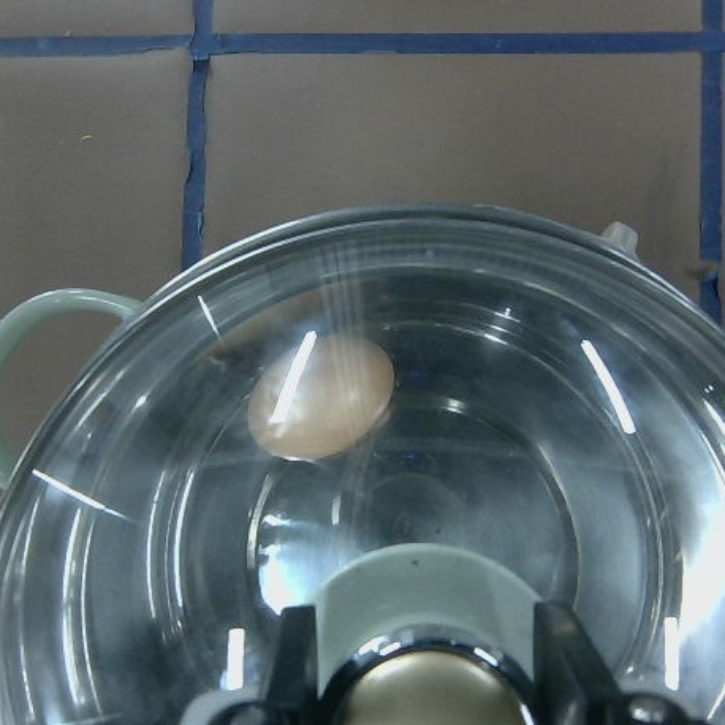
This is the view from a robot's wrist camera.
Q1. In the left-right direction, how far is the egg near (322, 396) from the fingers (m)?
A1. 0.030 m to the left.

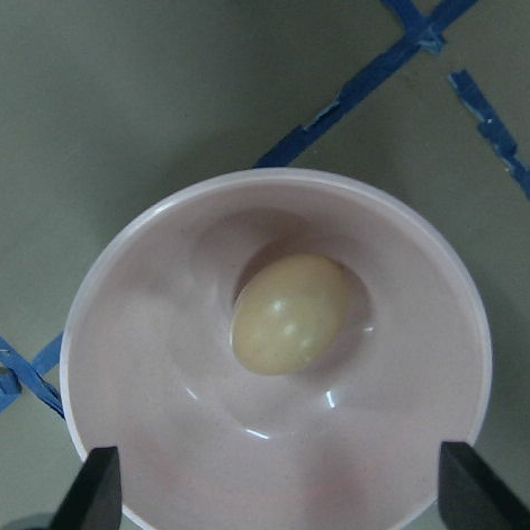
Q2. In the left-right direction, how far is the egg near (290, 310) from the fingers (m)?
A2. 0.010 m to the right.

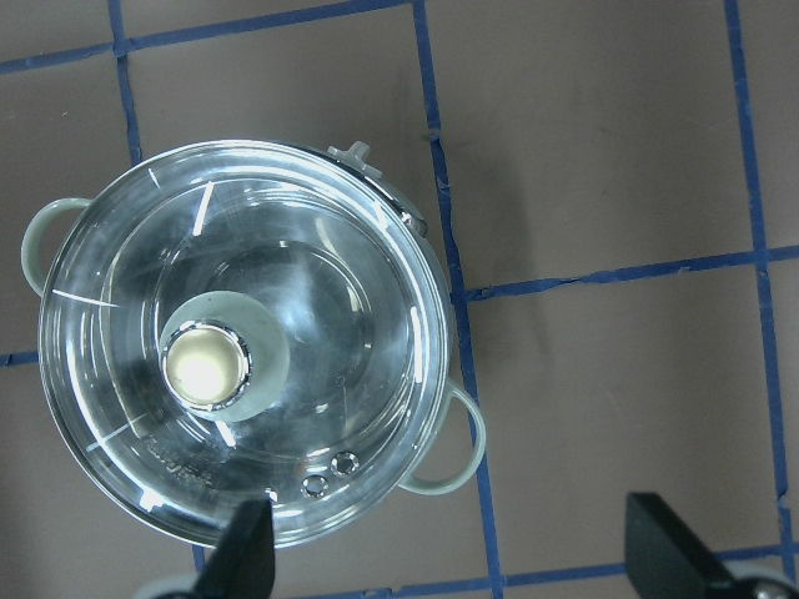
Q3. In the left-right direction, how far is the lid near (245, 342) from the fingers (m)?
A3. 0.089 m to the left.

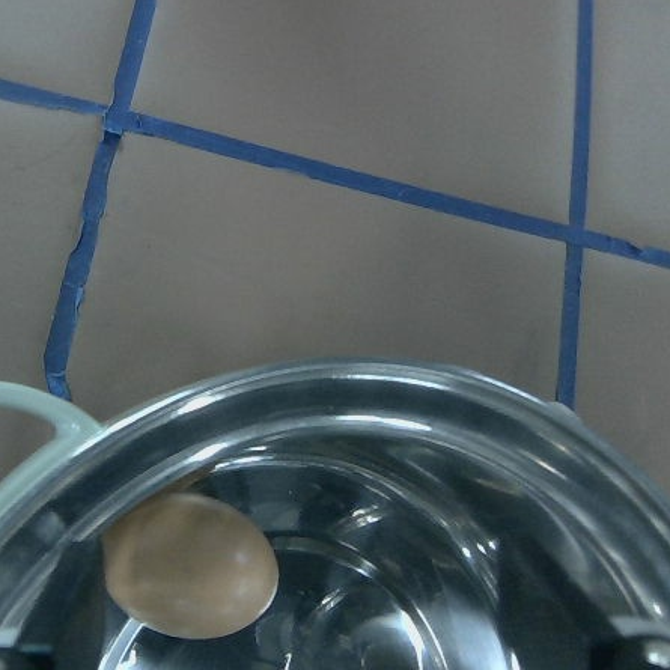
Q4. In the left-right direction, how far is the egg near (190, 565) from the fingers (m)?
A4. 0.030 m to the left.

